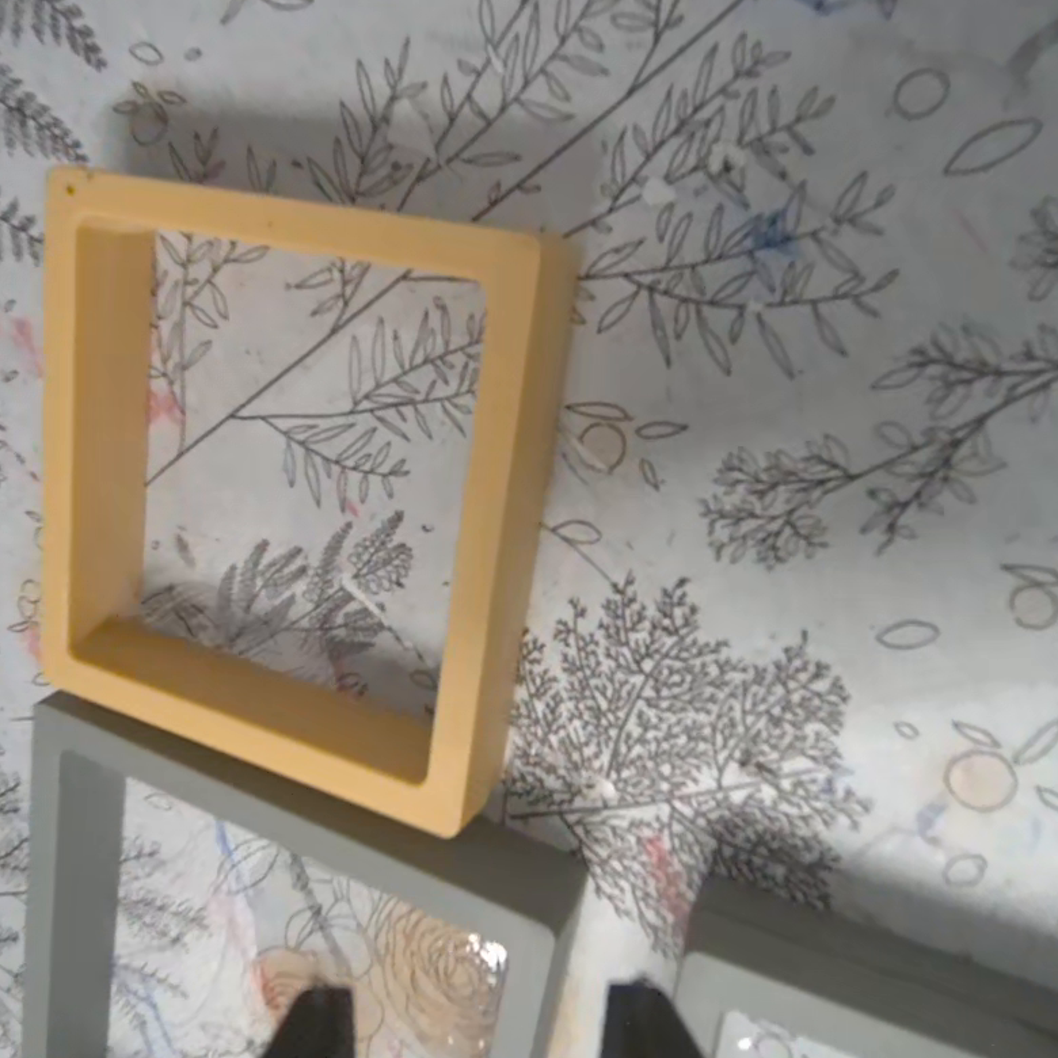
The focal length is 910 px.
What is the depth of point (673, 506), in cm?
14.4
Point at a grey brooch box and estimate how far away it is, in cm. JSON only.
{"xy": [493, 880], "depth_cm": 15.2}
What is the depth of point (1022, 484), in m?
0.13
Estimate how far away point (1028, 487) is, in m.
0.12
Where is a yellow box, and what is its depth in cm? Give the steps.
Pixel: (421, 773)
Edges: (237, 757), (317, 205)
Size in the image = sqrt((317 - 237)**2 + (757 - 205)**2) = 558 px
Physical size ~ 8.8 cm
Distance from the camera = focal length * physical size / size in the image = 910 * 8.8 / 558 = 14.4 cm
